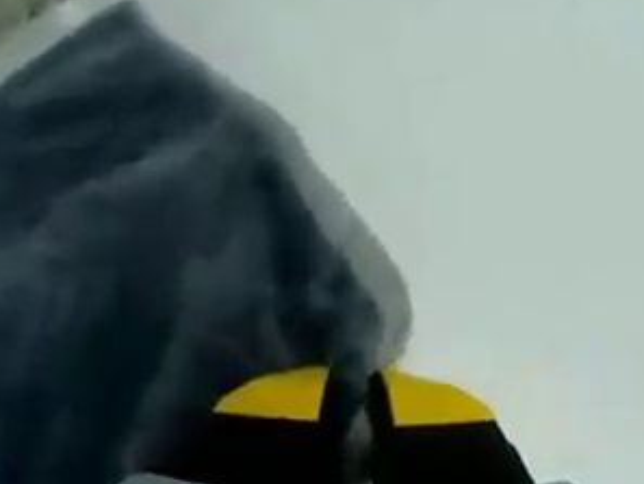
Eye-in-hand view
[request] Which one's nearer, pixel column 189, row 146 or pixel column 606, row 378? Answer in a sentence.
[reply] When pixel column 189, row 146 and pixel column 606, row 378 are compared by distance to the camera, the closer is pixel column 606, row 378.
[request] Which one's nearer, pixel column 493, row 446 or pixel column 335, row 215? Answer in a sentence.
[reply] When pixel column 493, row 446 and pixel column 335, row 215 are compared by distance to the camera, the closer is pixel column 493, row 446.
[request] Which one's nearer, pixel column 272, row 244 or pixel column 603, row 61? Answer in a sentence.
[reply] When pixel column 272, row 244 and pixel column 603, row 61 are compared by distance to the camera, the closer is pixel column 272, row 244.
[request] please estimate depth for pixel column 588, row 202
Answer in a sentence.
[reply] The picture puts pixel column 588, row 202 at a depth of 6.0 inches.
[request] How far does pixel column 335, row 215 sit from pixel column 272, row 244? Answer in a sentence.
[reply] The straight-line distance between pixel column 272, row 244 and pixel column 335, row 215 is 1.0 inches.
